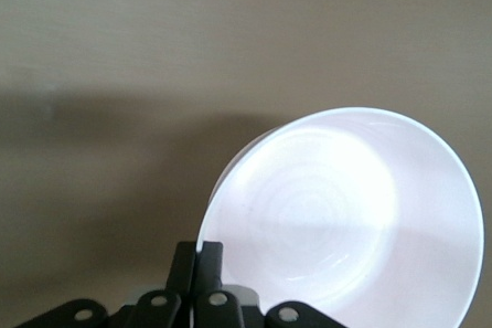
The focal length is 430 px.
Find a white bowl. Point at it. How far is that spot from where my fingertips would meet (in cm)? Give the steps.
Where the fingertips would meet: at (198, 267), depth ≈ 16.4 cm
White bowl: at (345, 213), depth ≈ 20.8 cm
Forward = object depth - fingertip depth = 20.8 - 16.4 = 4.4 cm
Right of the fingertips ≈ 6.9 cm
Down from the fingertips ≈ -0.9 cm
Straight-line distance = √(forward² + right² + down²) = √(4.4² + 6.9² + (-0.9)²) = 8.2 cm
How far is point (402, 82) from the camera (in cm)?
29.7
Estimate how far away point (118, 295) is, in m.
0.26
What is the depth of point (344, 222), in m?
0.21
